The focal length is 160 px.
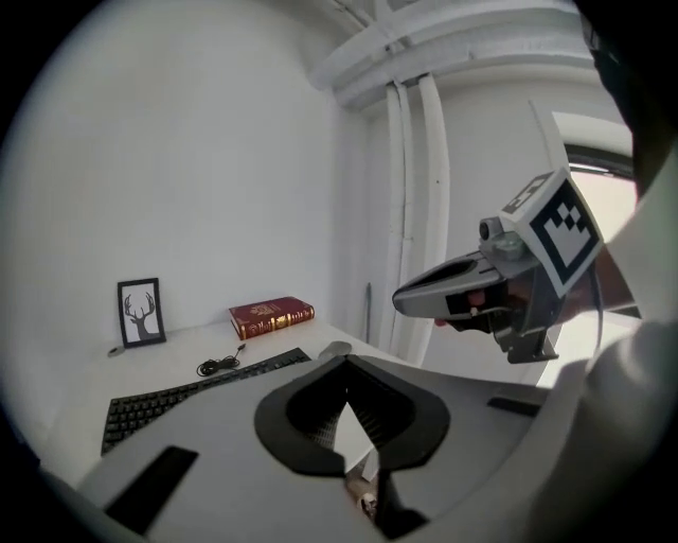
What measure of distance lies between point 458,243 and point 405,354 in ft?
1.939

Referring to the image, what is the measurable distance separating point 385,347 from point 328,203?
2.667 feet

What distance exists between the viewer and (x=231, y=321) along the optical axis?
1.679 ft

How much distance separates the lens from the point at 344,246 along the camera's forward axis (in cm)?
91.5

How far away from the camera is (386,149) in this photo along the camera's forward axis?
844 mm

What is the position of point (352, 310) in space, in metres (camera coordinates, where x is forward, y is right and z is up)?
(1.027, 0.072, -0.238)

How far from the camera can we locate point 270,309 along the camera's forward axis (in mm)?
543

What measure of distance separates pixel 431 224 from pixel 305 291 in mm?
636

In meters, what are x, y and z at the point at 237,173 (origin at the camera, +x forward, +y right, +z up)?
(0.478, -0.386, 0.377)

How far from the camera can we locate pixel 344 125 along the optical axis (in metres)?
0.782

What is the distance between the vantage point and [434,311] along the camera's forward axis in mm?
124

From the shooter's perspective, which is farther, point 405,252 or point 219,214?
point 405,252

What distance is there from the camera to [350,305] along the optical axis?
3.307 ft

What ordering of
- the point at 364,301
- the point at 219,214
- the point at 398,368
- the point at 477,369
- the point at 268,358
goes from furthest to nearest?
the point at 364,301
the point at 477,369
the point at 219,214
the point at 268,358
the point at 398,368

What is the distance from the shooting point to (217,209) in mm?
459

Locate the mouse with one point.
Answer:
[335,347]

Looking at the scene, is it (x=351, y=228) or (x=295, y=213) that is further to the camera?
(x=351, y=228)

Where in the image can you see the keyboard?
[179,392]

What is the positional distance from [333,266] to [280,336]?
49.9 centimetres
